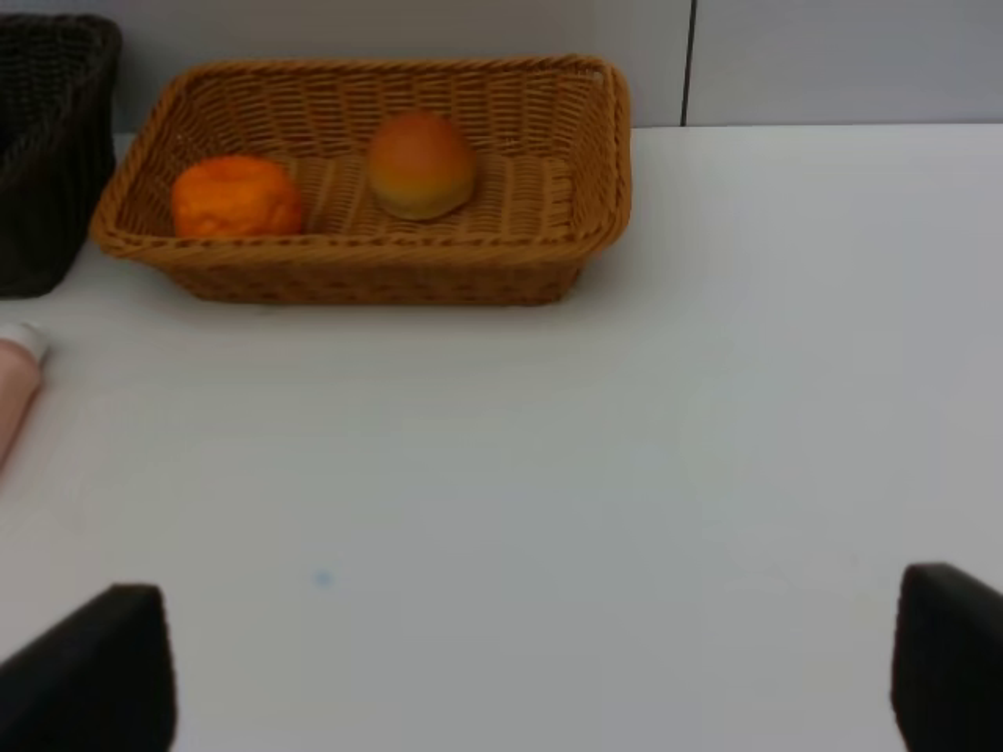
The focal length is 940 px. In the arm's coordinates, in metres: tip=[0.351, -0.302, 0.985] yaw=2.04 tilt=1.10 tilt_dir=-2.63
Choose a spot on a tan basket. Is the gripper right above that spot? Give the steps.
Tan basket: at (361, 273)
Spot straight below the gripper: below the image
Gap right in the image: about -0.099 m
Gap up in the image: about 0.325 m
Image right, in the arm's axes = (cos(yaw), sin(yaw)) = (cos(2.04), sin(2.04)) = (-0.452, 0.892)
Image up, in the arm's axes = (-sin(yaw), cos(yaw)) = (-0.892, -0.452)
Move = gap right * image right + gap up * image up = -0.099 * (-0.452, 0.892) + 0.325 * (-0.892, -0.452) = (-0.245, -0.235) m
New position = tip + move = (0.351, -0.302) + (-0.245, -0.235) = (0.106, -0.537) m
Distance to move = sqrt((-0.245)^2 + (-0.235)^2) = 0.339 m
Lined up (within 0.02 m)? 0.339 >= 0.02, so no
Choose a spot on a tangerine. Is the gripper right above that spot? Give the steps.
Tangerine: at (235, 196)
Spot straight below the gripper: below the image
Gap right in the image: about -0.165 m
Gap up in the image: about 0.360 m
Image right, in the arm's axes = (cos(yaw), sin(yaw)) = (cos(2.04), sin(2.04)) = (-0.452, 0.892)
Image up, in the arm's axes = (-sin(yaw), cos(yaw)) = (-0.892, -0.452)
Move = gap right * image right + gap up * image up = -0.165 * (-0.452, 0.892) + 0.360 * (-0.892, -0.452) = (-0.247, -0.310) m
New position = tip + move = (0.351, -0.302) + (-0.247, -0.310) = (0.104, -0.612) m
Distance to move = sqrt((-0.247)^2 + (-0.310)^2) = 0.396 m
Lined up (within 0.02 m)? 0.396 >= 0.02, so no
